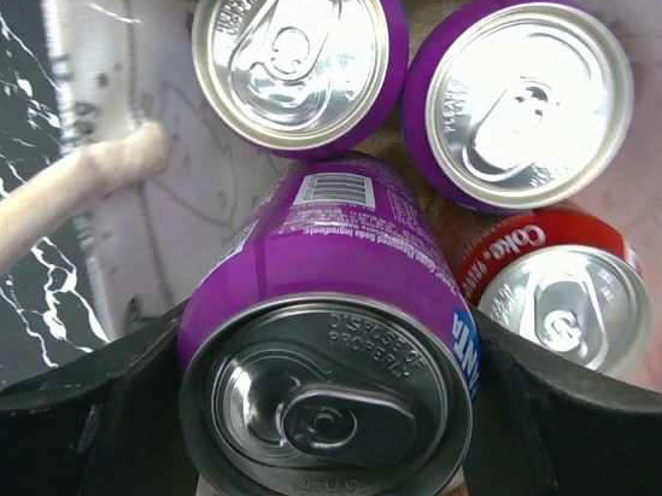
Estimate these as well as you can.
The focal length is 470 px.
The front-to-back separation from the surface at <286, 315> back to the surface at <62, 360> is 23cm.
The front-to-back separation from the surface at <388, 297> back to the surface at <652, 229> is 9cm.
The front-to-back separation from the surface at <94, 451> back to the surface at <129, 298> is 5cm.
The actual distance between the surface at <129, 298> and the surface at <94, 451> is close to 5cm.
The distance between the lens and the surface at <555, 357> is 9cm.
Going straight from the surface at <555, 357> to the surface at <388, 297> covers 4cm.
